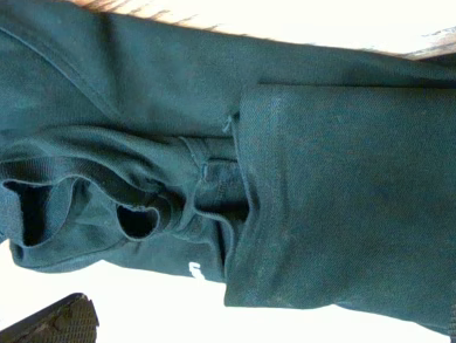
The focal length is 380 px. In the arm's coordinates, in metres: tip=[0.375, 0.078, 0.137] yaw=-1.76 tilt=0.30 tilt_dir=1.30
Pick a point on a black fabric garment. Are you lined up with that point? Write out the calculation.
Black fabric garment: at (373, 183)
Going straight down, the gripper lands at: (340, 156)
Error right in the picture ~ 0.018 m
Error up in the picture ~ -0.014 m
Picture right, in the arm's axes = (cos(yaw), sin(yaw)) = (cos(-1.76), sin(-1.76)) = (-0.188, -0.982)
Picture up, in the arm's axes = (-sin(yaw), cos(yaw)) = (0.982, -0.188)
Move = error right * picture right + error up * picture up = 0.018 * (-0.188, -0.982) + (-0.014) * (0.982, -0.188) = (-0.017, -0.015) m
Target = tip + move = (0.375, 0.078) + (-0.017, -0.015) = (0.358, 0.063) m
Length of the move = sqrt((-0.017)**2 + (-0.015)**2) = 0.023 m
Lined up (within 0.02 m)? 0.023 >= 0.02, so no
